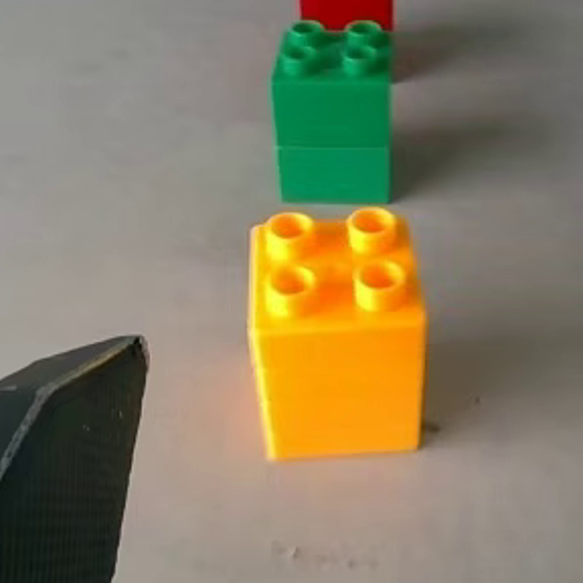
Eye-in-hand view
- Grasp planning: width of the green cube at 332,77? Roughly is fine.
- 0.03 m
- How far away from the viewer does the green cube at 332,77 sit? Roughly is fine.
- 0.20 m
